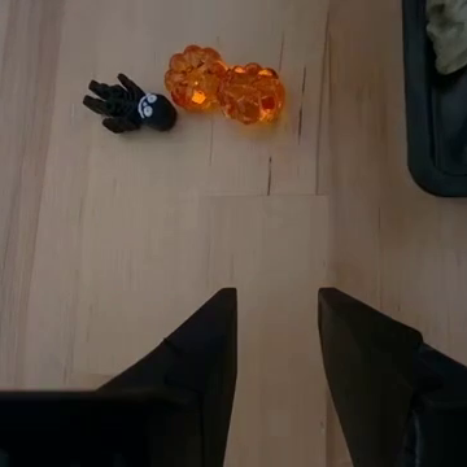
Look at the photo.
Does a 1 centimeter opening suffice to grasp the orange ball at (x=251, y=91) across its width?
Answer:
No.
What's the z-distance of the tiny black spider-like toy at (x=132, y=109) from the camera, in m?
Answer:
0.152 meters.
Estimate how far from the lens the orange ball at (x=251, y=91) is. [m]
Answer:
0.142 meters.
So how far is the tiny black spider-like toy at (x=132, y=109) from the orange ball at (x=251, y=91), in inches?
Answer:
1.7 inches.
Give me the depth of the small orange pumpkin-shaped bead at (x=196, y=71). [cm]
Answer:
15.0 centimeters.
